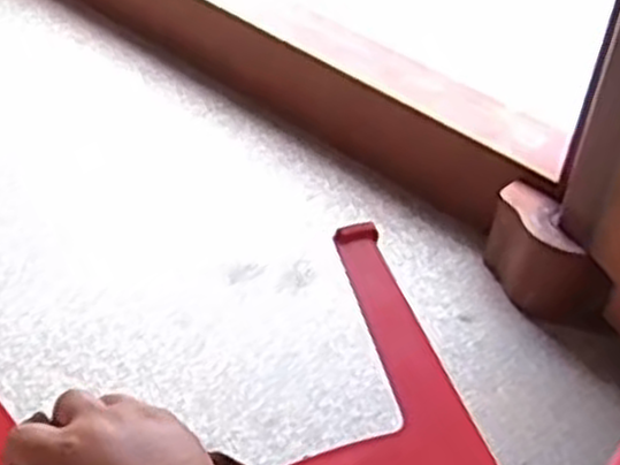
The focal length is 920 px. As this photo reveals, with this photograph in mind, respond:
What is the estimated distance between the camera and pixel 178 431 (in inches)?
20.36

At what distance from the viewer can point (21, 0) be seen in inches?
104.72

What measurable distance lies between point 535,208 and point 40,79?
1.311m

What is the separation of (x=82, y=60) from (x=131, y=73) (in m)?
0.155

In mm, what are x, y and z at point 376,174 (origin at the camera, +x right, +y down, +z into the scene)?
(157, -139, 2170)

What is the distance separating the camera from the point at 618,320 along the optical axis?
1718 mm

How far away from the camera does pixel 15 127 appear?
2176mm

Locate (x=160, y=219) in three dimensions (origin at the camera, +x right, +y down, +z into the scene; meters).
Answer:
(-0.333, -0.030, 2.034)

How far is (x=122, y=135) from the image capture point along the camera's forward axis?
86.55 inches

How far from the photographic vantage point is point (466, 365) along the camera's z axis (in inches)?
65.84

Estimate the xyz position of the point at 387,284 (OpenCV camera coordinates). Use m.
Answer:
(0.060, 0.040, 0.716)

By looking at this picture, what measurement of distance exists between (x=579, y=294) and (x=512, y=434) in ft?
0.965

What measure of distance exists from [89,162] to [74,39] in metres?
0.561

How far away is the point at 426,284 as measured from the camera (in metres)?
1.836

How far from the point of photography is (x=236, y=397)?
156.7cm

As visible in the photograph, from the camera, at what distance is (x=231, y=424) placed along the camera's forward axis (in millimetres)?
1548

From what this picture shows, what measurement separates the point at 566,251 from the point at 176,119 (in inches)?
40.15

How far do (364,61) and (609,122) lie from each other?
2.190 ft
